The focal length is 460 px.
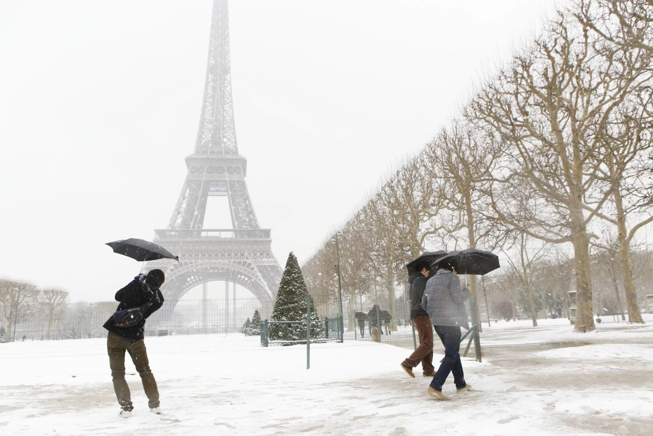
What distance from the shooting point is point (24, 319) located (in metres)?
38.1

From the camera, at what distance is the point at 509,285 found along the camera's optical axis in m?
41.3

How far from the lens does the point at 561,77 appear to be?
1512 centimetres

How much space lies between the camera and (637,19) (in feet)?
31.1

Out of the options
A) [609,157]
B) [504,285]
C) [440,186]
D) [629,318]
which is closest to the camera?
[609,157]

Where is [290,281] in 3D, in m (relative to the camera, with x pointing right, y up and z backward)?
(-1.45, -2.58, -18.75)

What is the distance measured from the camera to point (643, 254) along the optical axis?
37.1 m

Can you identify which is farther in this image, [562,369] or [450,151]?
[450,151]

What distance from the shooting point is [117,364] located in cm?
497

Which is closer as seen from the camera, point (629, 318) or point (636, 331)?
point (636, 331)

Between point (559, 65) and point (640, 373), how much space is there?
40.8ft

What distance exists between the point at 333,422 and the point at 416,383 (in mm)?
2427

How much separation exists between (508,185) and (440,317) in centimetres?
1452

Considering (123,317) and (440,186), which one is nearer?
(123,317)

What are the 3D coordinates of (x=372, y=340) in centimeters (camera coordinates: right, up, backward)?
(165, -438, -1653)

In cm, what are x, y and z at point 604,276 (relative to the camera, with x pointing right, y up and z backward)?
(2543, -537, -4231)

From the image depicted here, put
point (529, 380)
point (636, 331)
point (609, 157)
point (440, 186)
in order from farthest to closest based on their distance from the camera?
point (440, 186), point (636, 331), point (609, 157), point (529, 380)

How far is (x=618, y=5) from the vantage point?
12000 millimetres

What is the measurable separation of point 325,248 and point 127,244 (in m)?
31.5

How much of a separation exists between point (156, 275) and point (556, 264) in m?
40.2

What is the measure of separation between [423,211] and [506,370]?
1746 centimetres

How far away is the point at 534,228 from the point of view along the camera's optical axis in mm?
19906

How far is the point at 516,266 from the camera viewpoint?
3556 centimetres
